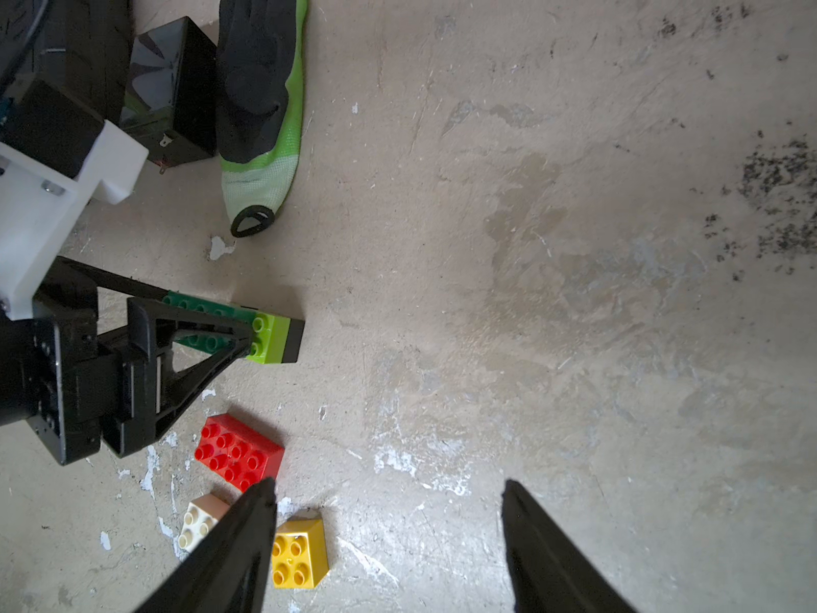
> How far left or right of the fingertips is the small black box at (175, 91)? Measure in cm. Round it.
left: 17
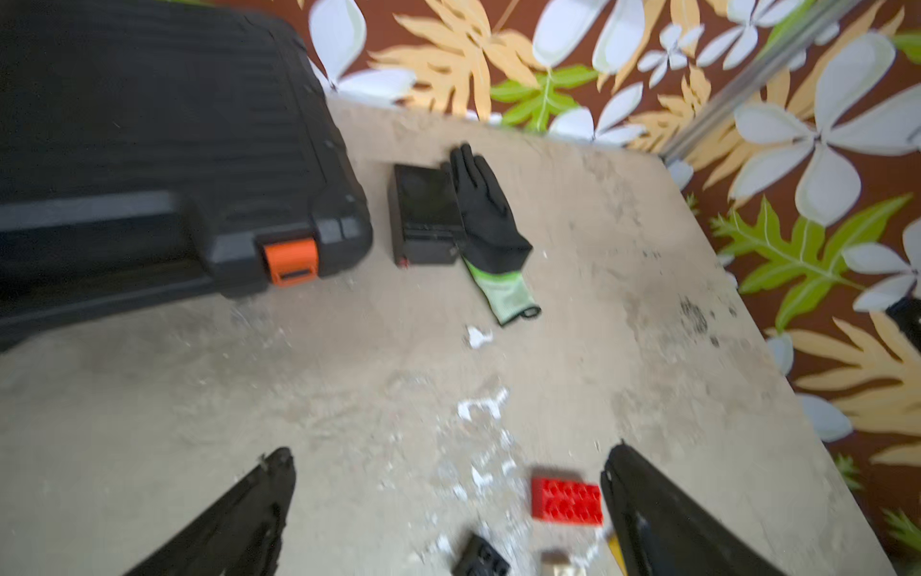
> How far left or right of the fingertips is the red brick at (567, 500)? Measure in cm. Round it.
right: 10
